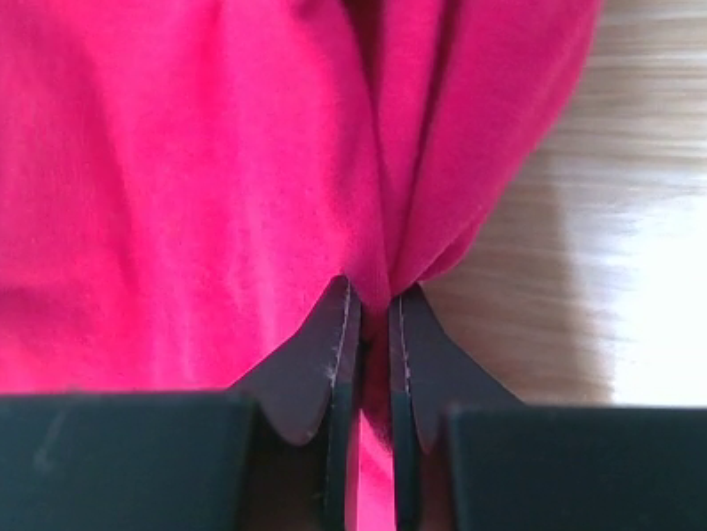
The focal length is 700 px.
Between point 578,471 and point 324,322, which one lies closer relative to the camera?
point 578,471

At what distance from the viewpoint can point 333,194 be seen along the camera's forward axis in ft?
0.434

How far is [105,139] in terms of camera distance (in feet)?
0.599

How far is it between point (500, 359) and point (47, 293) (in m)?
0.136

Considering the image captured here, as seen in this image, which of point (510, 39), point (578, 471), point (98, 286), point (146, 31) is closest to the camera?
point (578, 471)

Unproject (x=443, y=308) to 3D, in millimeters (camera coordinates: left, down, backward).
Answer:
(-29, 13, -224)

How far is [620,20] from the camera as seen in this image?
16.1cm

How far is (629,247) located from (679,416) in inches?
6.37

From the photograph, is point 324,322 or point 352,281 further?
point 352,281

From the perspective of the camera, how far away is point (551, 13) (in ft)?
0.440

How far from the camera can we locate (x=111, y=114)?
180 millimetres

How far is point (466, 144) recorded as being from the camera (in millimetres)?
133

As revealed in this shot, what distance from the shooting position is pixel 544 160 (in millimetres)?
186

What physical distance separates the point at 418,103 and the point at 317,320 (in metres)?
0.048

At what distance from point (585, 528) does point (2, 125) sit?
0.193 meters

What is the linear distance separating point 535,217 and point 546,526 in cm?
16.8

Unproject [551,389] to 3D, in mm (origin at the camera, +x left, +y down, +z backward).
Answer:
(-62, 39, -217)

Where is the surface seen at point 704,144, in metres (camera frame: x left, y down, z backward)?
(-0.086, -0.029, -0.164)

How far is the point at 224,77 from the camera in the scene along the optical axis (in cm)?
15.9

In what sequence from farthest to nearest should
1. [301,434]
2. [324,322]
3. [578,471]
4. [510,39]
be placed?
[510,39] → [324,322] → [301,434] → [578,471]

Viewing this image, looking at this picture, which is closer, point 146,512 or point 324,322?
point 146,512

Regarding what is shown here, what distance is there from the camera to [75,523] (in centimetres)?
3.3

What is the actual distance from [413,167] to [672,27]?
0.252ft
